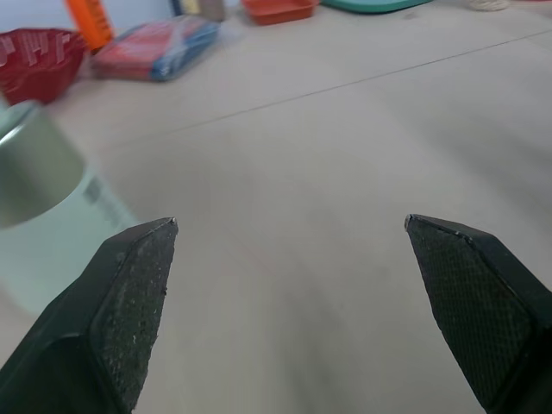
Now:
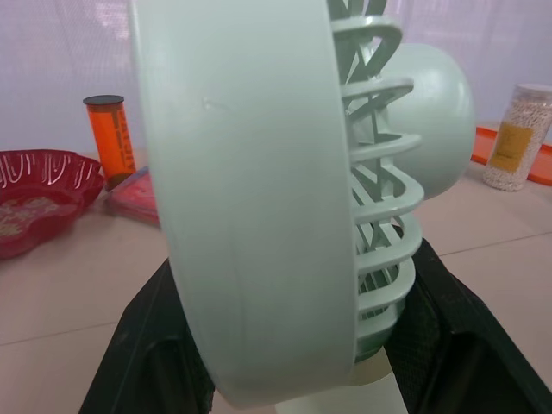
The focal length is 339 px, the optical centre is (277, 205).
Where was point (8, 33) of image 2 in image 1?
out of view
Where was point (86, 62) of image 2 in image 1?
out of view
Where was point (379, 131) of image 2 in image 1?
out of view
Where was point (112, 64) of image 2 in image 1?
out of view
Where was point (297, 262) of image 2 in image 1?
out of view
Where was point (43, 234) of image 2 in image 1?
[40, 92]
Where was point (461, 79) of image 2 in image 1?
out of view
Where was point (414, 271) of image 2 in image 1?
out of view
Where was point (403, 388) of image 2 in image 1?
out of view
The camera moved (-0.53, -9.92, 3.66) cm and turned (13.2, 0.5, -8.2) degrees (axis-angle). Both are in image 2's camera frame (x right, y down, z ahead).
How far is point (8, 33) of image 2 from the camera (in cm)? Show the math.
In image 1: out of view, so can't triangulate
Estimated depth ~ 54.9 cm
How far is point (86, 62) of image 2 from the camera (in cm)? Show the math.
In image 1: out of view, so can't triangulate
Estimated depth ~ 60.0 cm
